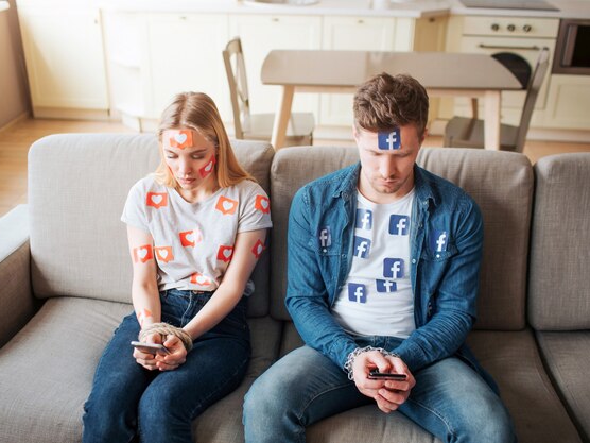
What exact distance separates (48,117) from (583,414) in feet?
14.5

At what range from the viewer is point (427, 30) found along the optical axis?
434 centimetres

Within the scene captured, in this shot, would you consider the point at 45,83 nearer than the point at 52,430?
No

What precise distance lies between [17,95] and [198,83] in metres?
1.41

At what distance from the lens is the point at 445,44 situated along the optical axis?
446 centimetres

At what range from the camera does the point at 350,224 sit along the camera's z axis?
1625 millimetres

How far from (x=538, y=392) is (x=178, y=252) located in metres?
0.98

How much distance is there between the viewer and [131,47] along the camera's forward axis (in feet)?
15.1

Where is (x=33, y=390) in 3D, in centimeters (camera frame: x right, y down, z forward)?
(-64, 41, 155)

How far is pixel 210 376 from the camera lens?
1.54 metres

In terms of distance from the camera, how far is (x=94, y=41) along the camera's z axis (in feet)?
15.1

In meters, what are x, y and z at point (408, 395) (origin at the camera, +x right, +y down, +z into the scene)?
(0.25, 0.39, 1.43)

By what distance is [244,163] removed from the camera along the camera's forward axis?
1.84 meters

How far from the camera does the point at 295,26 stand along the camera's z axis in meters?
4.25

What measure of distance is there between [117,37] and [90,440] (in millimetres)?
3754

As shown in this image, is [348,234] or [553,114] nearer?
[348,234]

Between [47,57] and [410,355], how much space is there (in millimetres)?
4096

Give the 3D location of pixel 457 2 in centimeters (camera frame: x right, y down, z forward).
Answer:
(113, -152, 449)

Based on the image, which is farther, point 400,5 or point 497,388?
point 400,5

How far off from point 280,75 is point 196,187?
1.41 m

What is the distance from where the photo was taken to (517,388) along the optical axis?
1.63m
